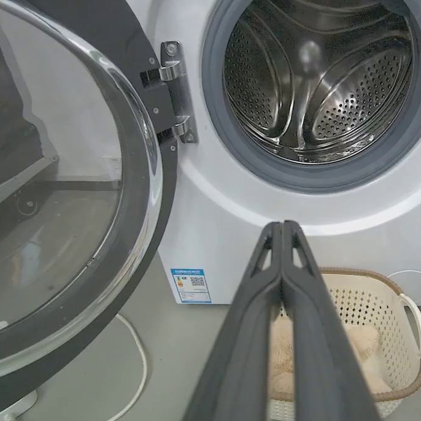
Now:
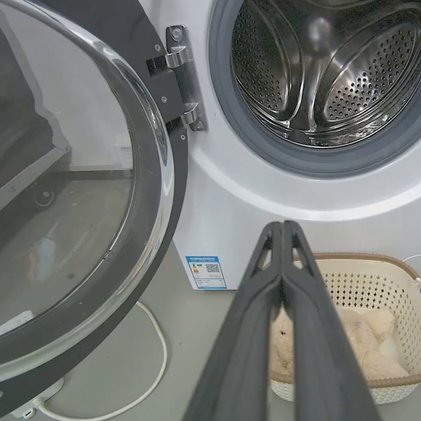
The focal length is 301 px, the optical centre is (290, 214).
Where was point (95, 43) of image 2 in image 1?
[91, 52]
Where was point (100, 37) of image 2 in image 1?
[97, 46]
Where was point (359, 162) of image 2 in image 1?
[345, 179]
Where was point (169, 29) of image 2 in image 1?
[164, 44]
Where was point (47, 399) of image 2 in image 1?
[19, 416]
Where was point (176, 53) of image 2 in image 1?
[170, 67]
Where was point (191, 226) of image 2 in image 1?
[177, 238]
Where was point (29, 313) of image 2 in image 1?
[4, 323]
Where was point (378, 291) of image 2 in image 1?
[363, 307]
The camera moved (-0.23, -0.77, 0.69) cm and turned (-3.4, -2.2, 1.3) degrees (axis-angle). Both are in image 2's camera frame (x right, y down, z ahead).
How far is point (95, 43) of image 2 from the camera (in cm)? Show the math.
In image 1: (91, 52)
Lens distortion: too large to triangulate
Depth by eye: about 22.5 cm
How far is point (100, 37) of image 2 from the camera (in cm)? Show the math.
In image 1: (97, 46)
Lens distortion: too large to triangulate
Depth by eye: about 27.4 cm
